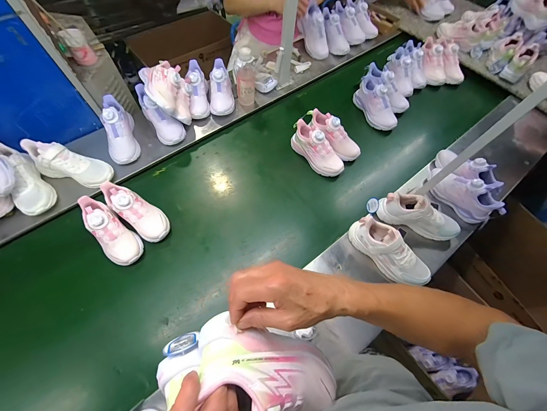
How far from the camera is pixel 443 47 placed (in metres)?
1.10

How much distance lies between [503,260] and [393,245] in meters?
1.24

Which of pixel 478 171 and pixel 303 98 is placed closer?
pixel 478 171

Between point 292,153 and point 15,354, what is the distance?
946 mm

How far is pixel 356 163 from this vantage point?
90.1 cm

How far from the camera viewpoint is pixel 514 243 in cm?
125.4

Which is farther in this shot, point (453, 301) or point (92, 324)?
point (92, 324)

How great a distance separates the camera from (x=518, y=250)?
1257 mm

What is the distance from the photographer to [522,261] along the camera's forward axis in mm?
1274

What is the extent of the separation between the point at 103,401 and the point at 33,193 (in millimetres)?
582

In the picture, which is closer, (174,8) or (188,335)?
(188,335)

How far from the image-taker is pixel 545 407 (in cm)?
20.5

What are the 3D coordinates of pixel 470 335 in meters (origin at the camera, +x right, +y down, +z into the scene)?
(0.231, 0.153, 0.283)

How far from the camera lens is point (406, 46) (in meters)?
1.10

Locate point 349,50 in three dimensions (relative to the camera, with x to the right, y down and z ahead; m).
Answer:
(0.360, -0.737, 1.147)

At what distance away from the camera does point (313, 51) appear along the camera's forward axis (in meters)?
1.10

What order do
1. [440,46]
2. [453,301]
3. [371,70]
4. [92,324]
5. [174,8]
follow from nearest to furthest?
1. [453,301]
2. [92,324]
3. [371,70]
4. [440,46]
5. [174,8]

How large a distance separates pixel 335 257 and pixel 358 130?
1.806ft

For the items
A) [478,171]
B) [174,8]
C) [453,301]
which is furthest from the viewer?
[174,8]

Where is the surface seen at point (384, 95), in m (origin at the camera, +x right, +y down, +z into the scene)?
(0.439, -0.432, 0.951)

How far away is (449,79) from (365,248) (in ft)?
3.22

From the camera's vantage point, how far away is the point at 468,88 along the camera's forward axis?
1.16 metres

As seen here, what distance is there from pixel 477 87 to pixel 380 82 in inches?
23.54
